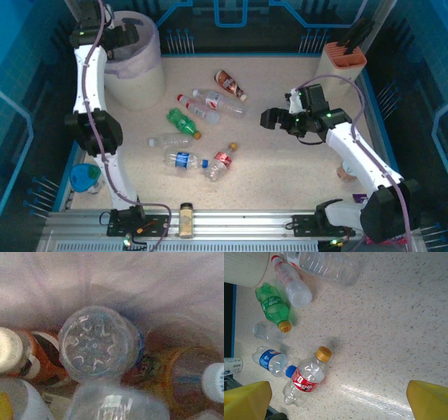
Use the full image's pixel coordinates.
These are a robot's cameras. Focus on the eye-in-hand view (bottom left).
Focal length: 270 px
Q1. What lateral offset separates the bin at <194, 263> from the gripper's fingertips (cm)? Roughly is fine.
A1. right: 4 centimeters

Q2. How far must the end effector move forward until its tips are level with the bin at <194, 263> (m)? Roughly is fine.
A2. 0.12 meters

